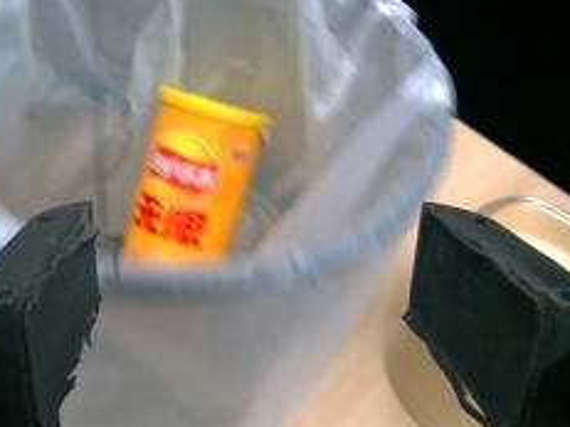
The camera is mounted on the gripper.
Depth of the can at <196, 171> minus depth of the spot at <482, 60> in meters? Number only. -0.719
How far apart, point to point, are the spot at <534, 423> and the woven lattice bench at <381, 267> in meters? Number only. no woven lattice bench in this image
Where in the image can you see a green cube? not in view
